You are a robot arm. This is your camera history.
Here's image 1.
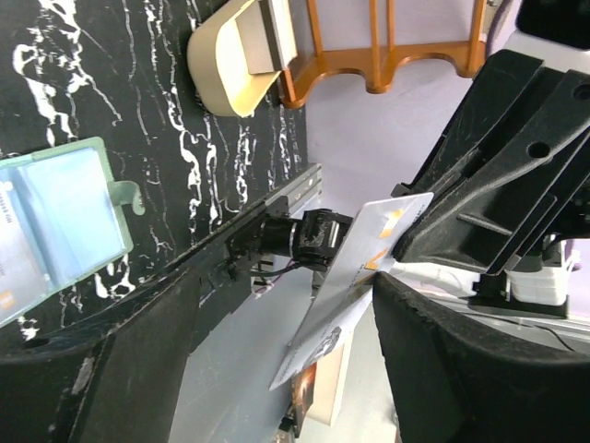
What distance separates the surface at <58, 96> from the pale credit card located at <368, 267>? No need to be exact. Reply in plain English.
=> Roughly 10 inches in a straight line.
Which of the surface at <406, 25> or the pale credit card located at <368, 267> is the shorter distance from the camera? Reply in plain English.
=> The pale credit card located at <368, 267> is closest.
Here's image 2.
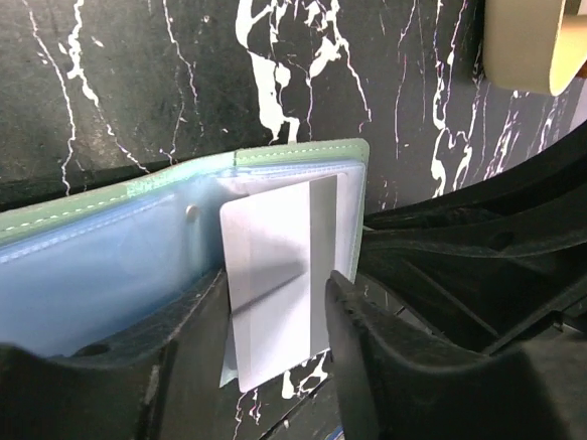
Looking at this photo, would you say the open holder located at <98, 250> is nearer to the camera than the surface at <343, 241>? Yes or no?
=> yes
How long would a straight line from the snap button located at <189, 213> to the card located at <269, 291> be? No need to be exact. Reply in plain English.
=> Estimated: 2 inches.
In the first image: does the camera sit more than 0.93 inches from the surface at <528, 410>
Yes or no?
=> yes
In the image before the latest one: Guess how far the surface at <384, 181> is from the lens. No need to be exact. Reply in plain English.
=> Approximately 31 inches.
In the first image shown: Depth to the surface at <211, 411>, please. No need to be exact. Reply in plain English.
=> Estimated at 20 inches.
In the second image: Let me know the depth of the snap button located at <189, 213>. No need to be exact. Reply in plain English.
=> Somewhere near 5 inches.
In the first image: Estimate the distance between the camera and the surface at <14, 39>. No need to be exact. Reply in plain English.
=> It's about 9 inches away.
